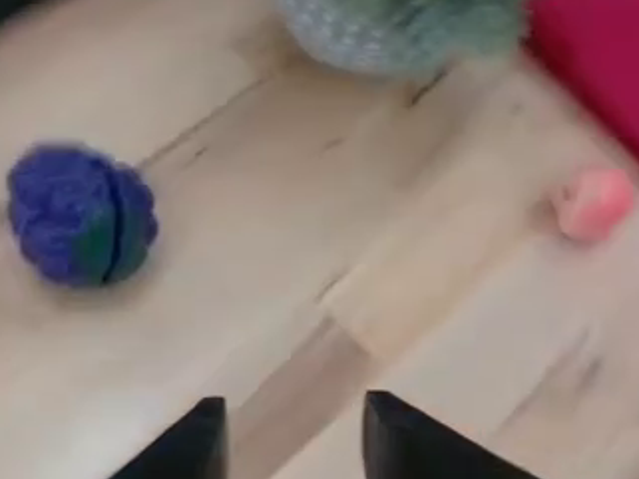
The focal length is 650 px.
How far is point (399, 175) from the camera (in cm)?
27.9
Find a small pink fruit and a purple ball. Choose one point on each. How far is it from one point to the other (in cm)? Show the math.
Small pink fruit: at (594, 203), depth ≈ 25.7 cm
Purple ball: at (80, 215), depth ≈ 21.4 cm
Difference across the image ≈ 19.6 cm
Depth difference = 25.7 − 21.4 = 4.3 cm
Distance = √(difference across the image² + depth difference²) = √(19.6² + 4.3²) = 20.1 cm
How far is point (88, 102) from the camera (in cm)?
27.9
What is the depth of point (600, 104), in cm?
29.4
